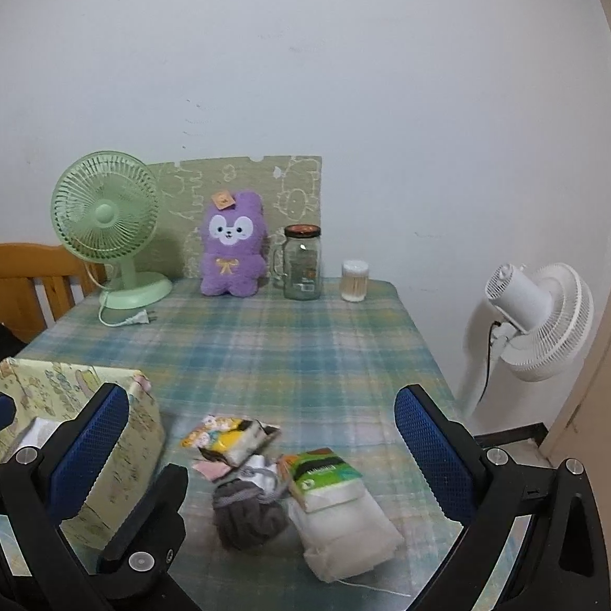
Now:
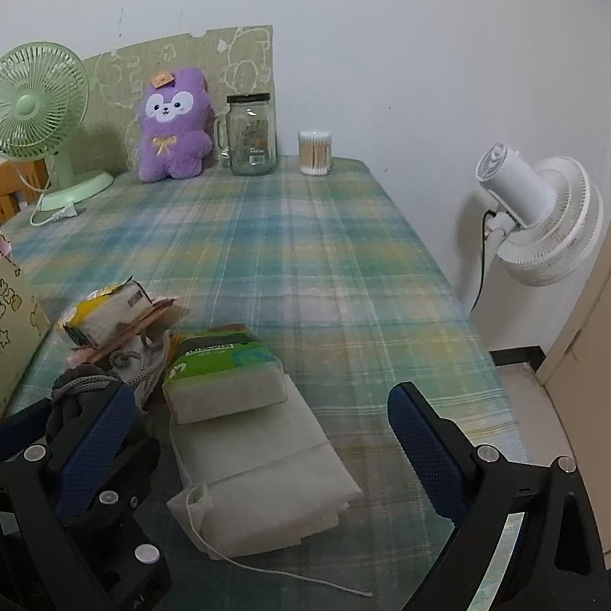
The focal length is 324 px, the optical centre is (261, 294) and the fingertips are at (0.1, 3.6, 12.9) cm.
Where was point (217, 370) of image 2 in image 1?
[332, 483]
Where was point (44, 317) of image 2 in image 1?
[163, 432]
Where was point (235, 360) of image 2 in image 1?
[341, 477]
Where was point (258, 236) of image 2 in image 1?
[320, 370]
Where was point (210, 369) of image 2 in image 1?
[328, 483]
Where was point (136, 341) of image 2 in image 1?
[257, 459]
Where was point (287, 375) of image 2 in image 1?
[362, 481]
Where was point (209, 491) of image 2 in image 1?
[328, 546]
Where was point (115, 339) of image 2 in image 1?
[246, 459]
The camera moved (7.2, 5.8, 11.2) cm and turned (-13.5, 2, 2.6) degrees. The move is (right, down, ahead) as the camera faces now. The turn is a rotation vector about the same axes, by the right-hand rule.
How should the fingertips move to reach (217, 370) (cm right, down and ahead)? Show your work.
Match in image 1: (332, 483)
Lens distortion: too large to triangulate
Depth ≈ 13.7 cm
Right of the camera = (x - centre x) * depth / focal length = (217 - 261) * 13.7 / 324 = -1.9 cm
Down from the camera = (y - centre y) * depth / focal length = (370 - 294) * 13.7 / 324 = 3.2 cm
From the fingertips = (right, down, depth) - fingertips = (-1.9, 3.2, 13.7) - (0.1, 3.6, 12.9) = (-2.0, -0.4, 0.8) cm
Is that point where the fingertips would close? maybe
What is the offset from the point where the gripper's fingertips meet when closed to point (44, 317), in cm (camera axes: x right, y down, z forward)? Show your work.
Match in image 1: (163, 432)
Lens distortion: too large to triangulate
Depth ≈ 23.1 cm
Right of the camera ≈ -18.6 cm
Down from the camera ≈ 2.0 cm
From the fingertips = (right, down, depth) - fingertips = (-18.6, 2.0, 23.1) - (0.1, 3.6, 12.9) = (-18.7, -1.6, 10.2) cm
Is that point where the fingertips would close? no
